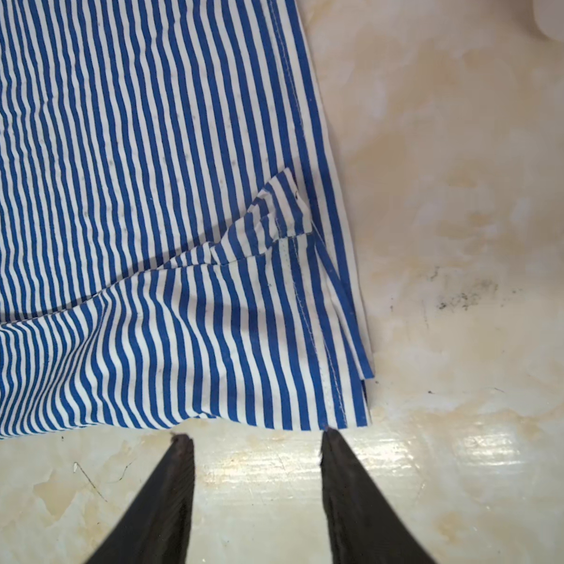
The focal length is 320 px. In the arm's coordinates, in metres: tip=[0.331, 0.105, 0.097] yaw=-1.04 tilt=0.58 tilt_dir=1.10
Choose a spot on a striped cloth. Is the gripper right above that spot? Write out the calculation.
Striped cloth: pixel (82, 220)
Spot straight below the gripper: (303, 371)
Offset right in the image ≈ -0.152 m
Offset up in the image ≈ 0.085 m
Image right, in the arm's axes = (cos(yaw), sin(yaw)) = (cos(-1.04), sin(-1.04)) = (0.506, -0.862)
Image up, in the arm's axes = (-sin(yaw), cos(yaw)) = (0.862, 0.506)
Move = offset right · image right + offset up · image up = -0.152 · (0.506, -0.862) + 0.085 · (0.862, 0.506) = (-0.004, 0.174) m
Target = tip + move = (0.331, 0.105) + (-0.004, 0.174) = (0.327, 0.279) m
Distance to move = √((-0.004)² + 0.174²) = 0.174 m
Lined up (within 0.02 m)? 0.174 ≥ 0.02, so no
